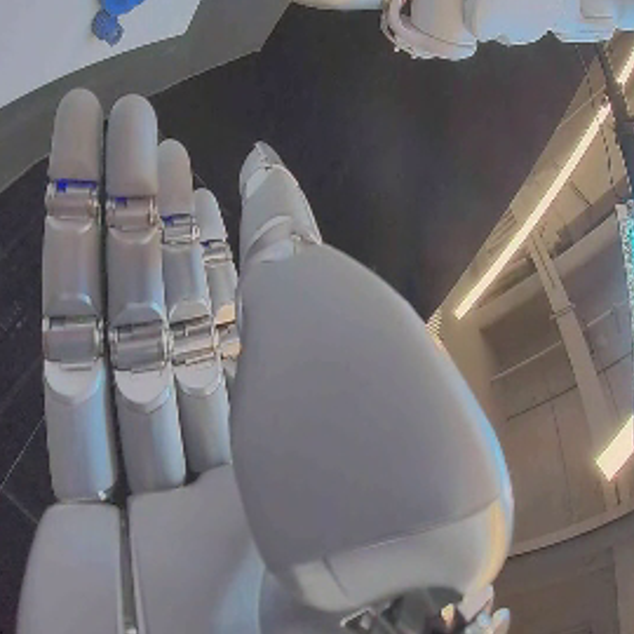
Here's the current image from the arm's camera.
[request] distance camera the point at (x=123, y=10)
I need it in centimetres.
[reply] The camera is 16.3cm from the point at (x=123, y=10).
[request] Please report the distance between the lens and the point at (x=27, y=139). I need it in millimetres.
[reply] Approximately 179mm.
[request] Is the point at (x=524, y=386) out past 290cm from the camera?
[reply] no
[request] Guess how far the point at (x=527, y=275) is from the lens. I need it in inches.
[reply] About 100.1in from the camera.
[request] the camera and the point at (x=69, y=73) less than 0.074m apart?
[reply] no
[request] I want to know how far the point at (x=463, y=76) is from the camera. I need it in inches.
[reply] Looks like 36.1in.
